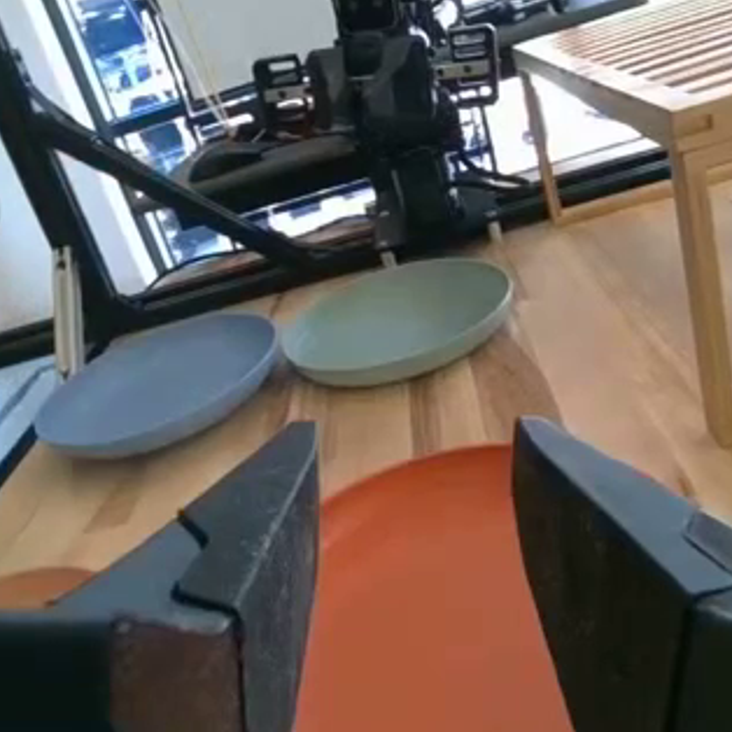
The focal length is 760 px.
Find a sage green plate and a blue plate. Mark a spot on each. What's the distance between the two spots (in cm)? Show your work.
Sage green plate: pixel (388, 329), depth ≈ 61.2 cm
Blue plate: pixel (176, 378), depth ≈ 64.2 cm
Difference in the image plane ≈ 18.3 cm
Depth difference = 64.2 - 61.2 = 3.0 cm
Total distance = sqrt(difference in the image plane^2 + depth difference^2) = sqrt(18.3^2 + 3.0^2) = 18.5 cm
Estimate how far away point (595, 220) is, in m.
0.702
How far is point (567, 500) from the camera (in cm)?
8.4
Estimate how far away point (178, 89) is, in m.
3.363
